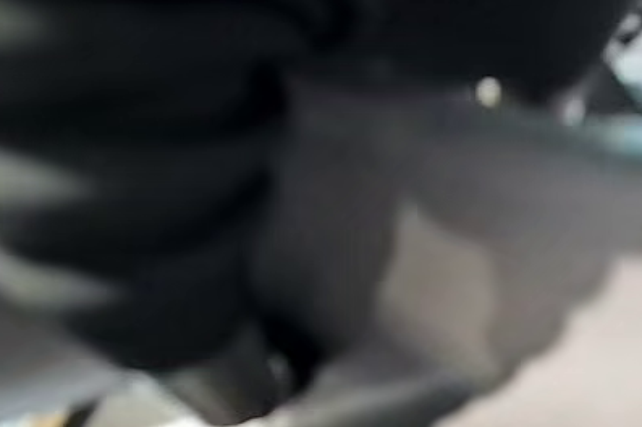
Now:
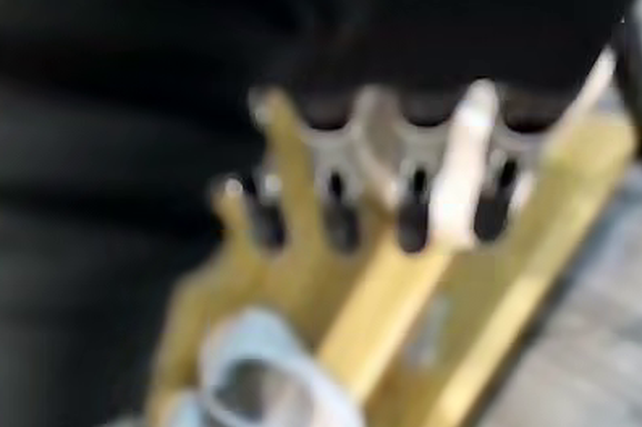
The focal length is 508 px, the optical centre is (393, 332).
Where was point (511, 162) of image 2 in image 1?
on the gripper
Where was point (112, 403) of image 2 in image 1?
on the gripper
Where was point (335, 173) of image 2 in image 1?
moved
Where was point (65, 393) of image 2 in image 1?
on the gripper
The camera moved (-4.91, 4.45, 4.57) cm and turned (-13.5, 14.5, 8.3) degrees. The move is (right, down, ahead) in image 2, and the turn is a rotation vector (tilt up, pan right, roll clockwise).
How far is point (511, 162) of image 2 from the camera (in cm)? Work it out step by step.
Match in image 1: it moves with the camera, so can't triangulate
Depth by eye ≈ 11.9 cm
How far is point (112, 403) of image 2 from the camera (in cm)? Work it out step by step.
Match in image 1: it moves with the camera, so can't triangulate
Depth by eye ≈ 8.1 cm
